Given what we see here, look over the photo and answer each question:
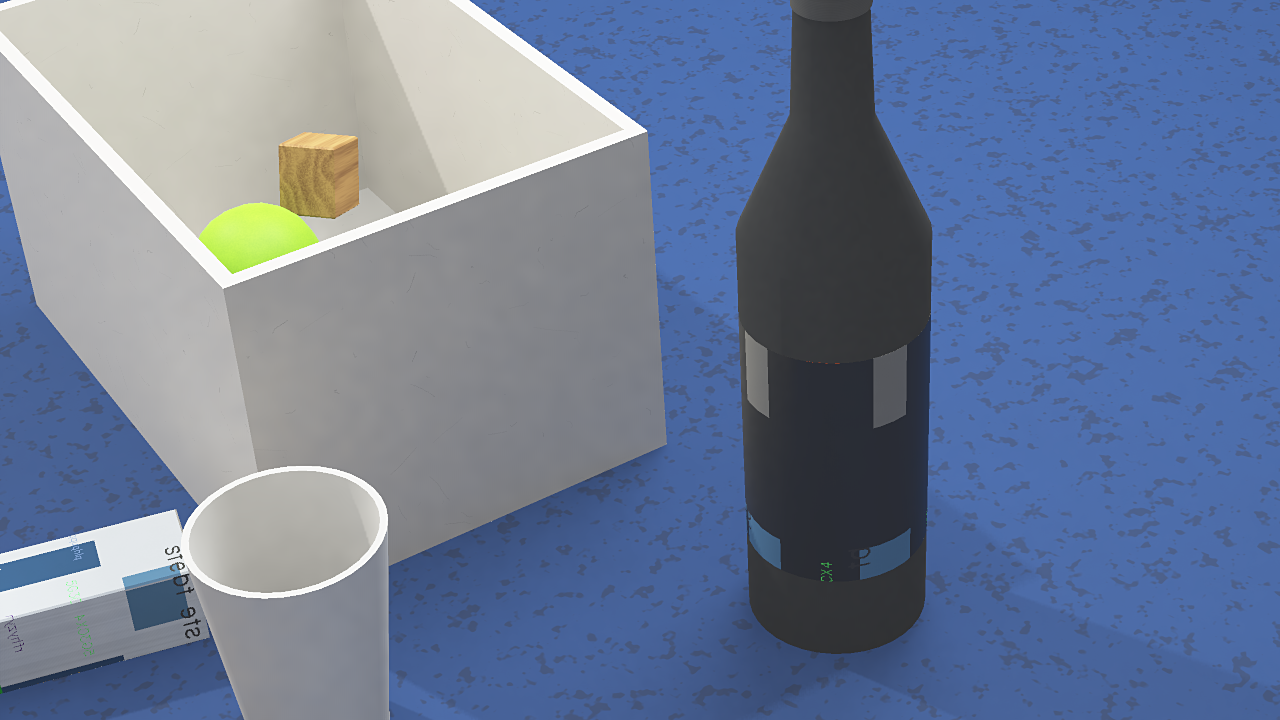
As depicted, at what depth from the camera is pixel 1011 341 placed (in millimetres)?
1169

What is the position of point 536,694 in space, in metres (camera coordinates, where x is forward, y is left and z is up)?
(0.983, 0.043, -0.139)

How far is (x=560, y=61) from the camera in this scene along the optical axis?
1432mm

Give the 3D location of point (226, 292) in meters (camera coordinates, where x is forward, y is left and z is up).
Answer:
(0.938, 0.164, 0.027)

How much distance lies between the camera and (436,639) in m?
1.014

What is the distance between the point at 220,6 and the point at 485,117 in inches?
6.66

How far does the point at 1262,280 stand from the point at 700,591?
0.364 meters

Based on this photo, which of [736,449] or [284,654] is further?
[736,449]

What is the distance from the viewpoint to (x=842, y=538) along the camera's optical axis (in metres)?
0.956

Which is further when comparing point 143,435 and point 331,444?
point 143,435

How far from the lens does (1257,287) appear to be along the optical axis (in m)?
1.196

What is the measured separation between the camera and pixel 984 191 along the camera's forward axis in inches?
50.57

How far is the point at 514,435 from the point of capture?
3.478 feet

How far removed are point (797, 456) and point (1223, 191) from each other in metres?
0.437

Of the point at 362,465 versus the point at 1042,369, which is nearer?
the point at 362,465

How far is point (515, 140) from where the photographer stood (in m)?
1.123

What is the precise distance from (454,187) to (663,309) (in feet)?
0.405
